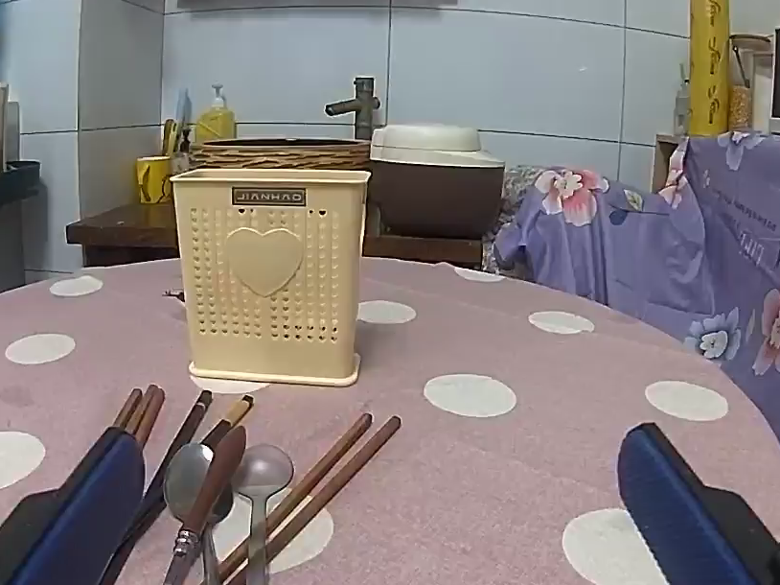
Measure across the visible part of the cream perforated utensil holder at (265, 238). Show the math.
Physical size ≈ 13.1 cm
Opposite edges: (182, 270), (357, 278)
Size in the image = √((357 − 182)² + (278 − 270)²) = 175 px
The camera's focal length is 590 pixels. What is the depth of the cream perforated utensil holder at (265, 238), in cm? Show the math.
Distance = focal length × physical size ÷ size in the image = 590 × 13.1 ÷ 175 = 44.2 cm
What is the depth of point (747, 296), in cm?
86.0
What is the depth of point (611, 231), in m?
0.936
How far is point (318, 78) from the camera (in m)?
1.399
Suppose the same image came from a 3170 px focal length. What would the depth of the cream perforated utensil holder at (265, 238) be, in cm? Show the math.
Distance = focal length × physical size ÷ size in the image = 3170 × 13.1 ÷ 175 = 237.3 cm
